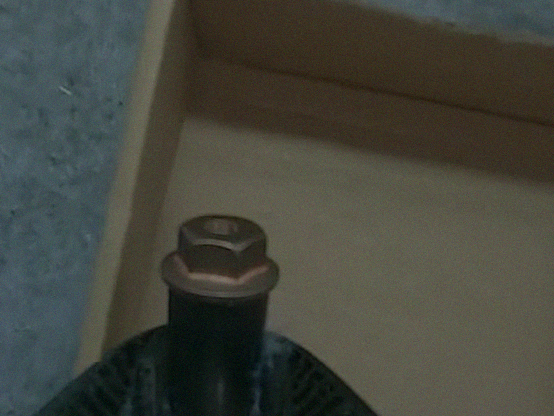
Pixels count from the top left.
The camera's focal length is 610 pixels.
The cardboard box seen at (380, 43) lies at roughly 14.1 cm from the camera.
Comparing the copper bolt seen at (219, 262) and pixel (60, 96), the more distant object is pixel (60, 96).
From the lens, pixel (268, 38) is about 14.9 cm away.
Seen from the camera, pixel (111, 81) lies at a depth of 16.8 cm.
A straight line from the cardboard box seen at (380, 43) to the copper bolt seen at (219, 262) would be 6.8 cm long.
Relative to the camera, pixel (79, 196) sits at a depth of 16.4 cm.
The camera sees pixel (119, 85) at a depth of 16.9 cm.
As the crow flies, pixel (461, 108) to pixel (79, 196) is 11.0 cm.
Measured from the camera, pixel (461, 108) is 17.7 cm away.
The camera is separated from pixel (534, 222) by 17.7 cm.
